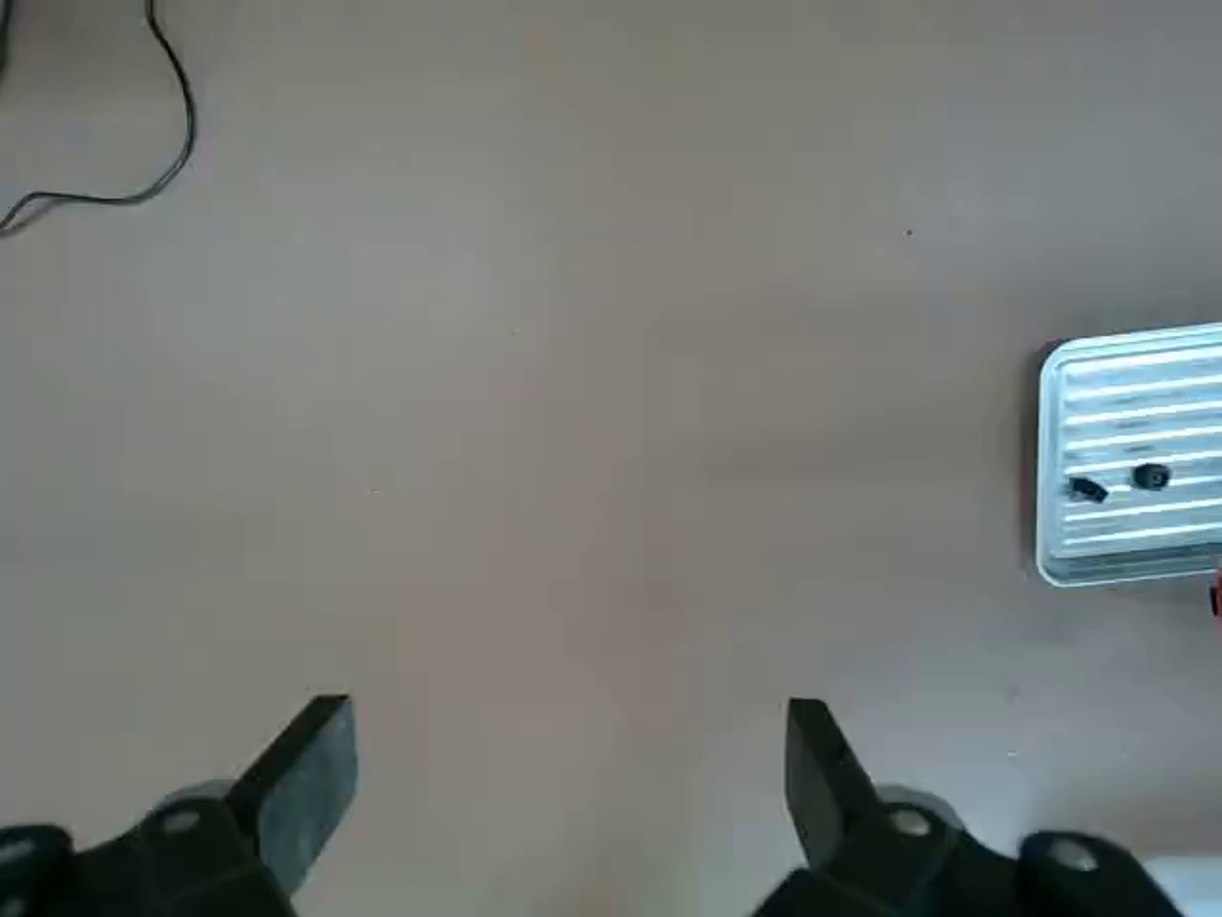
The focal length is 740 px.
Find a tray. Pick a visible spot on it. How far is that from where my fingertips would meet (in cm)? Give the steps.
Where the fingertips would meet: pixel (575, 709), depth ≈ 15.6 cm
Tray: pixel (1135, 455), depth ≈ 57.6 cm
Ahead = object depth − fingertip depth = 57.6 − 15.6 = 42.0 cm
Right of the fingertips ≈ 41.7 cm
Down from the fingertips ≈ -6.1 cm
Straight-line distance = √(ahead² + right² + down²) = √(42.0² + 41.7² + (-6.1)²) = 59.5 cm
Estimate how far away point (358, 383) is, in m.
0.57
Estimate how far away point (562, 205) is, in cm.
53.9
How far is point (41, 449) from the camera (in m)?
0.58
